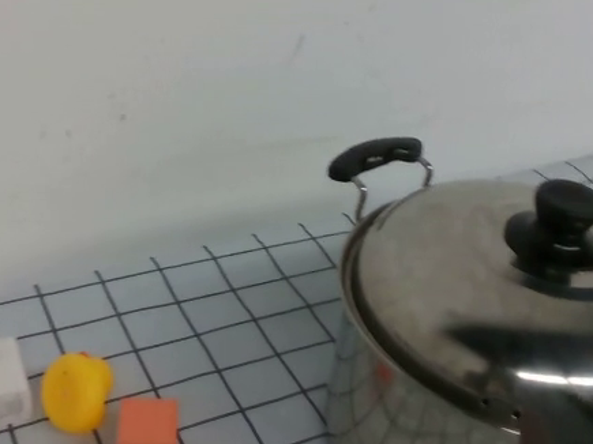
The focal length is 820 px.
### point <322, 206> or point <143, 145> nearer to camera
Point <143, 145>.

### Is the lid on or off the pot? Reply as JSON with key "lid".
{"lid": "on"}

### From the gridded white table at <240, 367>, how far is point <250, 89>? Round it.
Around 0.22 metres.

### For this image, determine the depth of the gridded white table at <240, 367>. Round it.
Around 0.60 metres.

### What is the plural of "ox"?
Oxen

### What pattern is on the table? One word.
Grid

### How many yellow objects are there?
Just one

